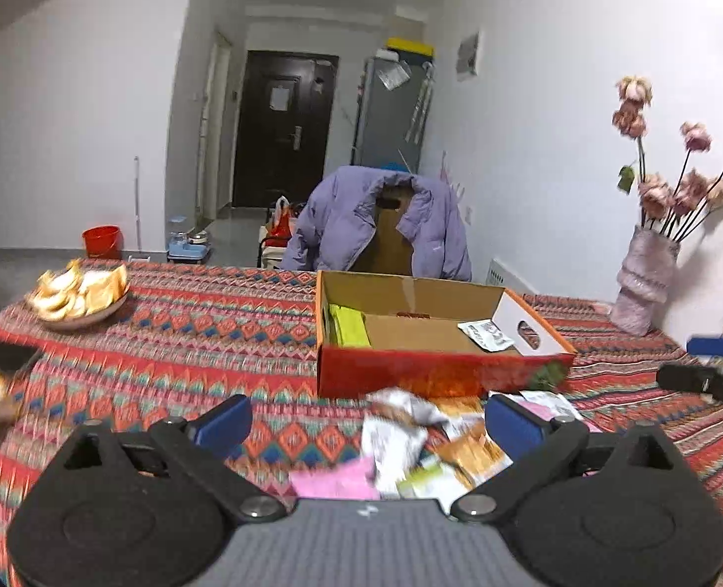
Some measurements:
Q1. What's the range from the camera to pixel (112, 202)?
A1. 7.7 ft

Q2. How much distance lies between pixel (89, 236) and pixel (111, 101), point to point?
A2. 3.4 ft

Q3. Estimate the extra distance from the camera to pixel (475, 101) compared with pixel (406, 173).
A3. 2.1 ft

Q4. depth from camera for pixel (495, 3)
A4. 5.1 ft

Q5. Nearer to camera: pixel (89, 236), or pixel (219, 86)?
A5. pixel (89, 236)

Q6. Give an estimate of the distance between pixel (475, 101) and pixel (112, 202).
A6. 8.7 ft

